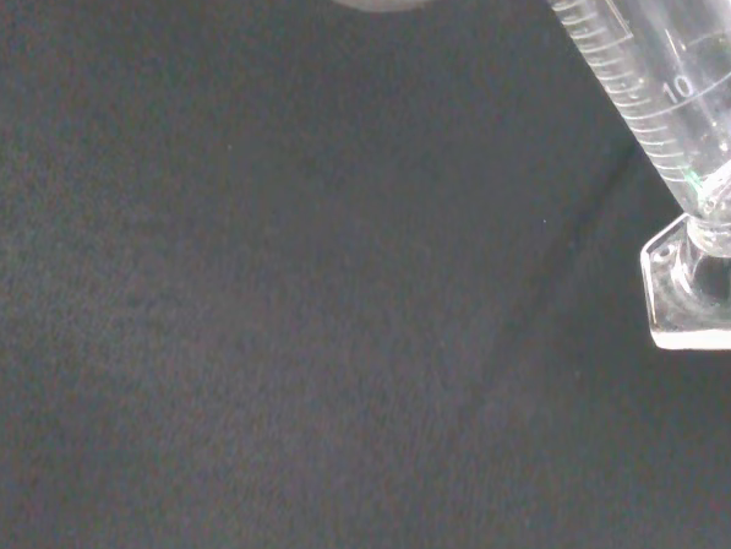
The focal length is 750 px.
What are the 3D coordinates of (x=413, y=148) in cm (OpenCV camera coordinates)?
(1.9, -5.0, 29.8)

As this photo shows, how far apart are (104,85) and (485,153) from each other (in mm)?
147

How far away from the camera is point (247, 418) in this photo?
0.307 metres

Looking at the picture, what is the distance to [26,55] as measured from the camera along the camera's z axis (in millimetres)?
252

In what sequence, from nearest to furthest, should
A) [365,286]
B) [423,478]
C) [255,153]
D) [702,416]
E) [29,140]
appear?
[29,140]
[255,153]
[365,286]
[423,478]
[702,416]

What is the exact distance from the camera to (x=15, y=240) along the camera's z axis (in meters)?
0.266

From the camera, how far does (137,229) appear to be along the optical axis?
27.6 cm

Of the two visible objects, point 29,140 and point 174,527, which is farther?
point 174,527

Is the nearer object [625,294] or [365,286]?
[365,286]

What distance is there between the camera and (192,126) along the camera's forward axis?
273 mm

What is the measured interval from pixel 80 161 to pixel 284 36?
0.085 m

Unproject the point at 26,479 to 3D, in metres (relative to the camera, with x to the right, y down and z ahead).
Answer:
(-0.128, 0.078, 0.287)

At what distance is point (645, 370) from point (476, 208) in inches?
4.81

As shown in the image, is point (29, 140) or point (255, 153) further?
point (255, 153)

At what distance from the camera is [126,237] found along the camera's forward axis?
0.905 ft

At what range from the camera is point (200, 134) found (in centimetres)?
27.4

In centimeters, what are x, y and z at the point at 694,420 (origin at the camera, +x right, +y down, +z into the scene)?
(16.3, 7.3, 37.3)

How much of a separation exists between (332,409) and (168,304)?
0.082 m

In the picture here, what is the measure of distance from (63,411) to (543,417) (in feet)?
0.677

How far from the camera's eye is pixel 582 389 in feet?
1.147

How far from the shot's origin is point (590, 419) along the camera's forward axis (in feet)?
1.165

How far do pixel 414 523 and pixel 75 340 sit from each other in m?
0.169

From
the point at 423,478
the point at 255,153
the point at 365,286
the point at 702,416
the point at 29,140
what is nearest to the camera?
the point at 29,140
